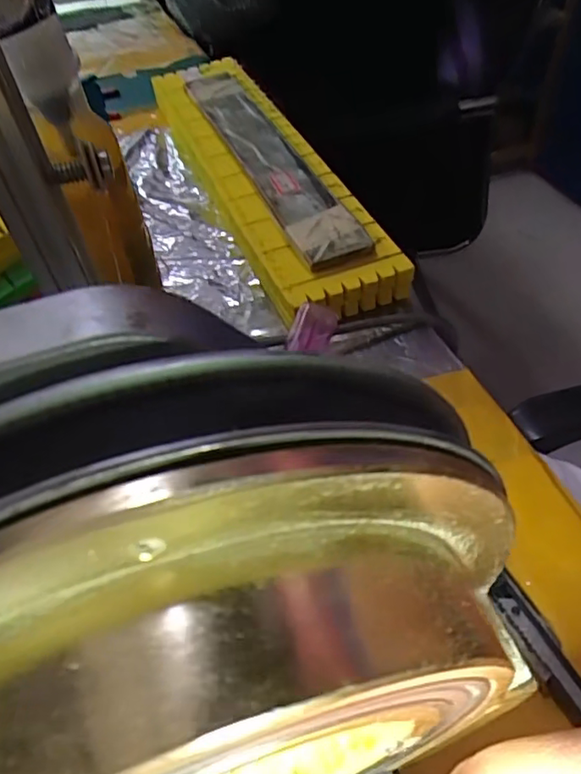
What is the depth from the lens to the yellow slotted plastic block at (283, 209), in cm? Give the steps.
Edge pixels: (208, 63), (361, 313)
Real size across the line of sight ~ 22.6 cm
Size in the image = sqrt((361 - 208)**2 + (313 - 63)**2) = 293 px
Focal length ~ 600 px
Distance from the camera = focal length * real size / size in the image = 600 * 22.6 / 293 = 46.3 cm
